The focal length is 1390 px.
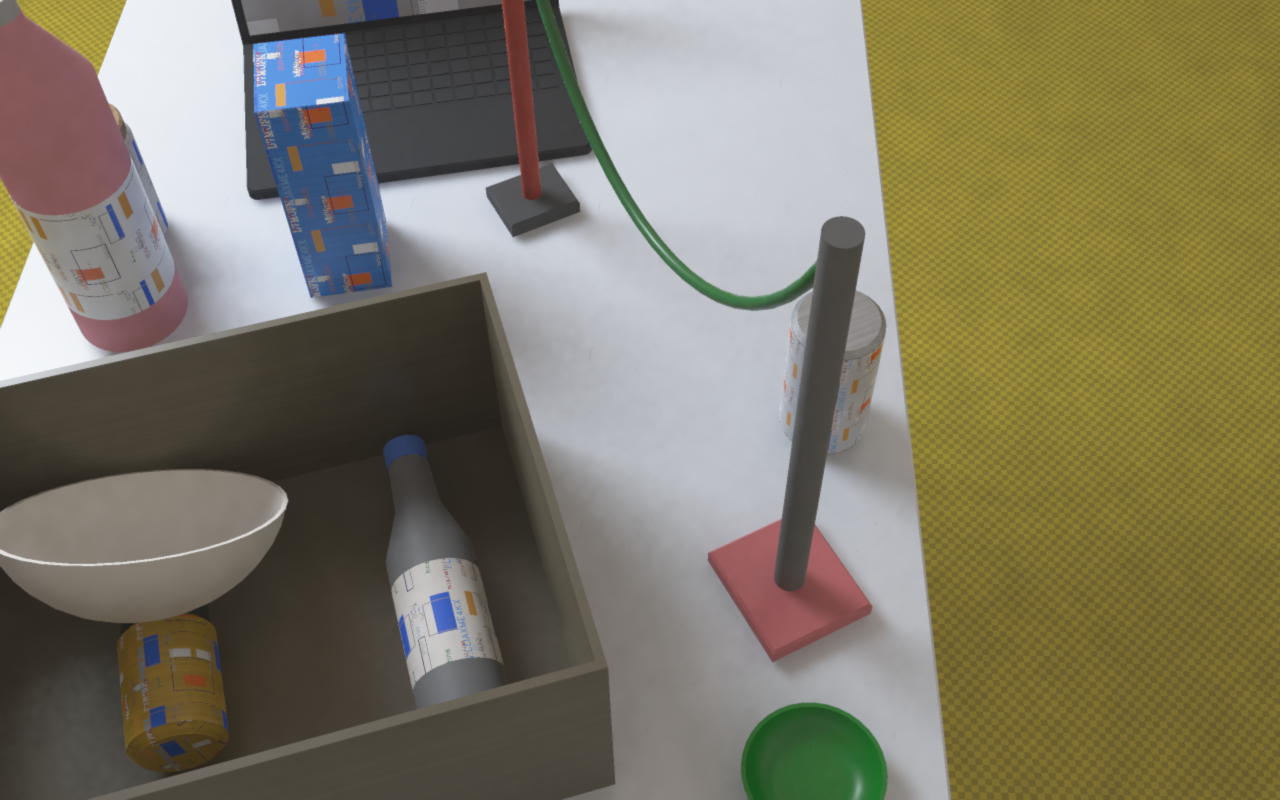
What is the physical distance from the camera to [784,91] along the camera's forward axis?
1.286m

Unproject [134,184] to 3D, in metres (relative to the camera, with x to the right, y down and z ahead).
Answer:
(-0.370, -0.158, 1.020)

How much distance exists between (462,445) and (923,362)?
3.461 feet

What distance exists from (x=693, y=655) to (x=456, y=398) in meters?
0.254

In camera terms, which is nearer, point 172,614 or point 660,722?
point 172,614

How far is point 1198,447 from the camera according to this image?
1.865m

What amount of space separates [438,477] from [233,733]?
232mm

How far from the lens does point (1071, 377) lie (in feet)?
6.355

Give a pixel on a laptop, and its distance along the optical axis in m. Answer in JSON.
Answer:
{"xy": [422, 82], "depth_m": 1.278}

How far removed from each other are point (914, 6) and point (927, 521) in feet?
3.456

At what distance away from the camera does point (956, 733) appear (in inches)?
64.06

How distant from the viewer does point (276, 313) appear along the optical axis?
3.712ft

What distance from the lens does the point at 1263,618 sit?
5.618 feet

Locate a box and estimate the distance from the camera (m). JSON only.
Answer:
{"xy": [322, 163], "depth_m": 1.028}

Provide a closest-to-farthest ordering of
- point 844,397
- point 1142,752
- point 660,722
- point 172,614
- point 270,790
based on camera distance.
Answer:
point 270,790
point 172,614
point 660,722
point 844,397
point 1142,752

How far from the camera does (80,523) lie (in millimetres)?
942

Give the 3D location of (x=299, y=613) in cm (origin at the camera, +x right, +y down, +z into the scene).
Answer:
(-23.6, 14.8, 96.5)

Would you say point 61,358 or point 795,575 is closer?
point 795,575

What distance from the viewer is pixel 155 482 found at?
0.971 meters
